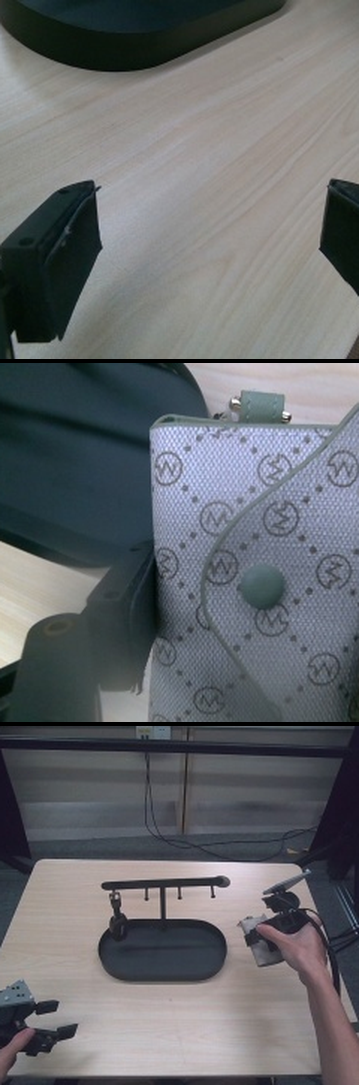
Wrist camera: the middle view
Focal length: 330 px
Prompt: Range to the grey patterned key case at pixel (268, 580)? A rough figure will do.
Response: It's 7 cm away.

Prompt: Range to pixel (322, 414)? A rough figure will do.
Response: It's 20 cm away.

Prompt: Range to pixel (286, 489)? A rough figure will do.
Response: It's 7 cm away.

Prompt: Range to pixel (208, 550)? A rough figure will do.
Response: It's 8 cm away.

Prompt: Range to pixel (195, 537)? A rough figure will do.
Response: It's 8 cm away.

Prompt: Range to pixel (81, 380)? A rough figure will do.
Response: It's 25 cm away.

